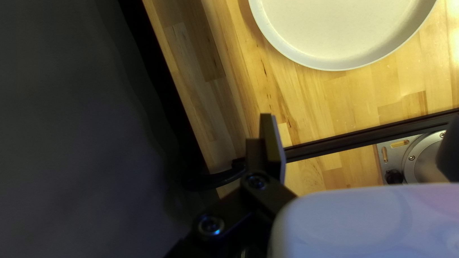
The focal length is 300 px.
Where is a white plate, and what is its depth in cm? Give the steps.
Position in the image: (338, 15)
Edge pixels: (254, 18), (425, 18)
Apparent span = 425 - 254 = 171 px
Real span ≈ 22.9 cm
Depth = focal length * real span / apparent span = 300 * 22.9 / 171 = 40.2 cm
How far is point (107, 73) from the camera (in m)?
0.498
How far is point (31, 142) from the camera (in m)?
0.337
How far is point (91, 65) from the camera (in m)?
0.464
